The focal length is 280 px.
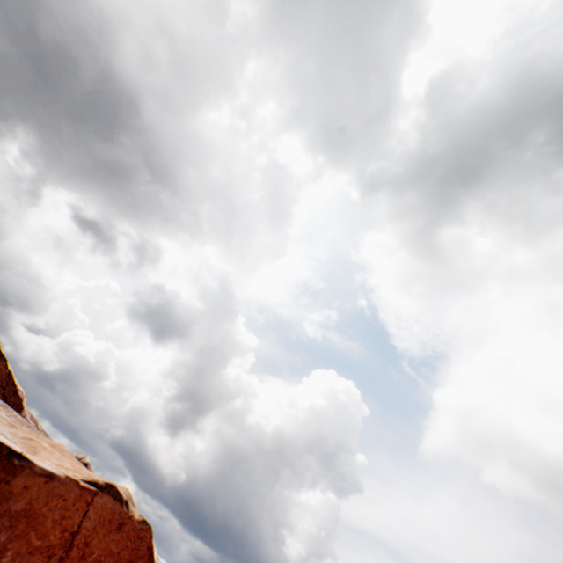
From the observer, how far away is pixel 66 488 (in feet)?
35.4

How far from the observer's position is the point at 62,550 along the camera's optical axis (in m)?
10.8

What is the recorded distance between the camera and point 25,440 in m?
12.6

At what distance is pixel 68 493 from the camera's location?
10836 mm

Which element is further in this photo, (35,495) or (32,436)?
(32,436)

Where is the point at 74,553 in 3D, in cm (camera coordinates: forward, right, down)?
(1117, -822, 1081)

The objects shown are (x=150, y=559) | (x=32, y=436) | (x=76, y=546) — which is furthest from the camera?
(x=150, y=559)

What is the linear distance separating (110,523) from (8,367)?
47321 millimetres

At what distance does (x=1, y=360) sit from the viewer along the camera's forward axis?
43.6 meters

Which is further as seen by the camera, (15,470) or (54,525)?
(54,525)

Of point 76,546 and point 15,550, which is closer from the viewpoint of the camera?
point 15,550

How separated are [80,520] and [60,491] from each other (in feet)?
6.24

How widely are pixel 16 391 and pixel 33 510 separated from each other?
4992 centimetres

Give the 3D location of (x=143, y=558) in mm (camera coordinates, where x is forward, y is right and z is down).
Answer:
(14445, -7065, 14197)

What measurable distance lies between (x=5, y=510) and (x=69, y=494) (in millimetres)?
2001

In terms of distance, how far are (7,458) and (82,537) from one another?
16.3 feet

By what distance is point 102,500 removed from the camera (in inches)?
479

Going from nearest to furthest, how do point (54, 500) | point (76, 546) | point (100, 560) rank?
1. point (54, 500)
2. point (76, 546)
3. point (100, 560)

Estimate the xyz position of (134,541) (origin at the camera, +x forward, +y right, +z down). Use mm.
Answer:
(13711, -7177, 12661)

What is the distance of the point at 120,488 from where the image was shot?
14.1 meters

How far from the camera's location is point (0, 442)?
9.36m

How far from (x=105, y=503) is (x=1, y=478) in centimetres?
477

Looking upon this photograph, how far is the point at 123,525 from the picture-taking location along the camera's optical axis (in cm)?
1314
